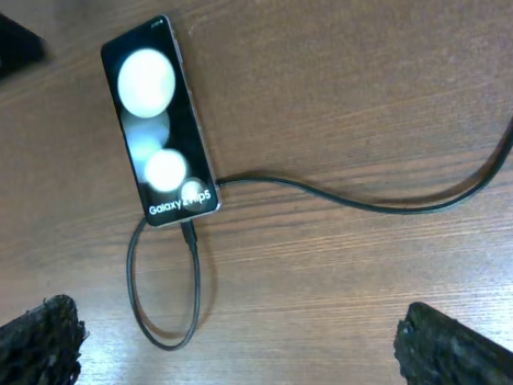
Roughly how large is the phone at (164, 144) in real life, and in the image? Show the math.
Actual size ≈ 16.6 cm
Edges: (133, 29), (186, 220)
Apparent size = √((186 − 133)² + (220 − 29)²) = 198 px
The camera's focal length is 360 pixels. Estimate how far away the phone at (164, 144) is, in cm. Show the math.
Depth = focal length × actual size / apparent size = 360 × 16.6 / 198 = 30.2 cm
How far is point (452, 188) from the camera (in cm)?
23.8
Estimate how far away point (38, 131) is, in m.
0.353
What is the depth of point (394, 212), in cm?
24.9
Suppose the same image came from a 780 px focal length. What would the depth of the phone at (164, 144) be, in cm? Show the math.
Depth = focal length × actual size / apparent size = 780 × 16.6 / 198 = 65.4 cm
